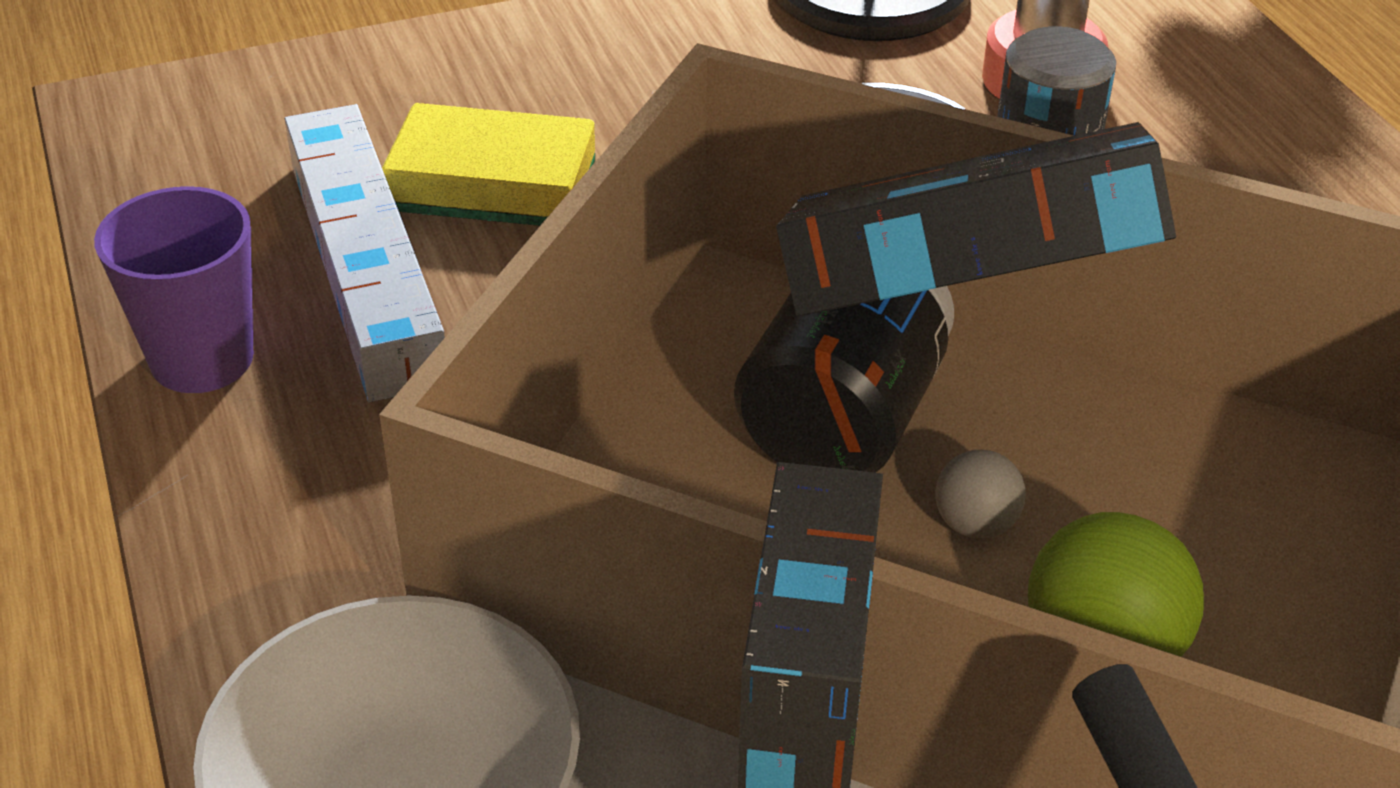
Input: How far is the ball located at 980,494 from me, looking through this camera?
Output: About 80.4 cm
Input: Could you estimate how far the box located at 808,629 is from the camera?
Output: About 56.8 cm
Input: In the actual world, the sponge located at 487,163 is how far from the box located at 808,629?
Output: About 49.8 cm
